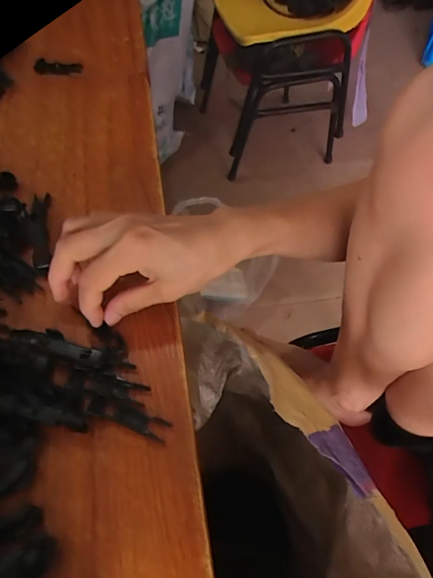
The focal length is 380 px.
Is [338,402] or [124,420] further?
[338,402]

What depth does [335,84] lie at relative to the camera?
41.89 inches

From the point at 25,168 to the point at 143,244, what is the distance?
21.1 centimetres

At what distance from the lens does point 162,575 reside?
0.210 m

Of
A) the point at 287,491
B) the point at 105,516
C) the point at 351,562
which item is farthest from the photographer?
the point at 287,491

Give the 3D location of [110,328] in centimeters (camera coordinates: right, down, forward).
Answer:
(-7.9, 2.9, 28.1)

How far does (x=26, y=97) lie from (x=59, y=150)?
113 mm

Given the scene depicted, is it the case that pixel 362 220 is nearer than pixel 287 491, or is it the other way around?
pixel 362 220

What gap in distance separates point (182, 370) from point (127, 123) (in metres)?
0.288

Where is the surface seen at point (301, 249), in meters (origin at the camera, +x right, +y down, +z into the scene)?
(0.073, -0.034, 0.325)

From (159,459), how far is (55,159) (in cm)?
29.7

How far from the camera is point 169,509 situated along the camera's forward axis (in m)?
0.226

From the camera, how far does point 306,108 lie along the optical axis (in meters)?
1.102

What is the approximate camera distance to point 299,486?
0.415 metres

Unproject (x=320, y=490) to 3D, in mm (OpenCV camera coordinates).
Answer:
(107, 206, 388)

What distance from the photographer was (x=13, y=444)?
0.741 ft

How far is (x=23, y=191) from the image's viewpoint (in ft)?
1.166

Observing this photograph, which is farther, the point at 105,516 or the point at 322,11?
the point at 322,11

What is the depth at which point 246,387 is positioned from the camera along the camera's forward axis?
0.421m

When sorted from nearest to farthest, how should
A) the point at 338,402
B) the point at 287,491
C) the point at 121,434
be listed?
the point at 121,434, the point at 338,402, the point at 287,491

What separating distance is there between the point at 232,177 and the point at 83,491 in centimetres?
113.7

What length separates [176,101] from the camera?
1.436m

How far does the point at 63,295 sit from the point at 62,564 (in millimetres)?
166
